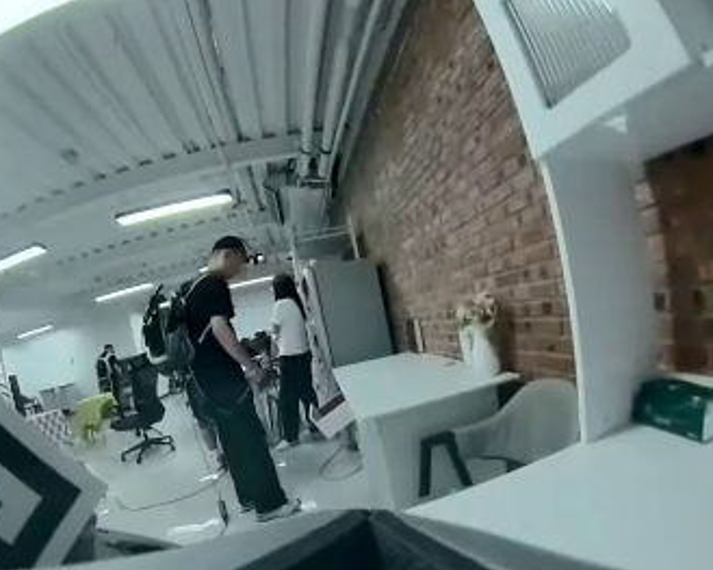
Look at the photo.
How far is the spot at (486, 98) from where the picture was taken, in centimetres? 107.3
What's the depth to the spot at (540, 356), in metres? 1.005
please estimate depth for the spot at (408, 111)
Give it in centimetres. 170.4
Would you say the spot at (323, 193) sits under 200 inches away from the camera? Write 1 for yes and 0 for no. 1
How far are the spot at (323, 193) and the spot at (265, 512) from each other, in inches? 128.7
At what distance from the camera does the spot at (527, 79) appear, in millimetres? 491
